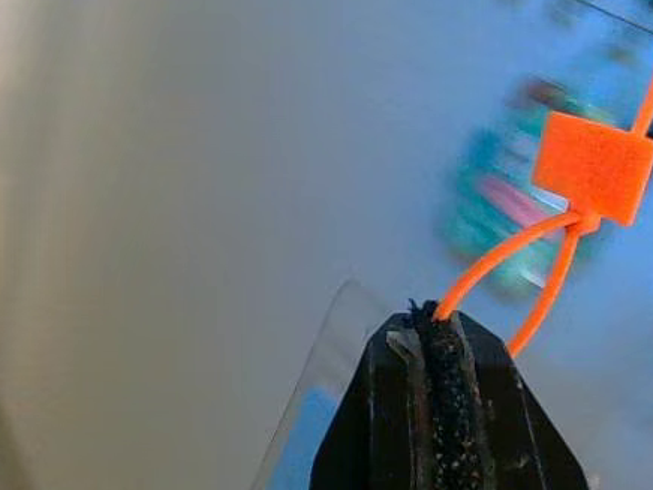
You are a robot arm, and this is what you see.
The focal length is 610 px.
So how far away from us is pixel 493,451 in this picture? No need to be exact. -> 7cm.
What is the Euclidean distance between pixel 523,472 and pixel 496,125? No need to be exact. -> 29cm.
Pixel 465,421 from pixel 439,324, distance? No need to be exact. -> 2cm.
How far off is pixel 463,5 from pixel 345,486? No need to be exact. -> 33cm.
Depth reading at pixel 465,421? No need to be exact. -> 7cm.
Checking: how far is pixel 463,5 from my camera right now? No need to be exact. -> 35cm.
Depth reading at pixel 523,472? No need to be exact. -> 7cm.
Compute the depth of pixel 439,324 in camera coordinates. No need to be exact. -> 9cm.
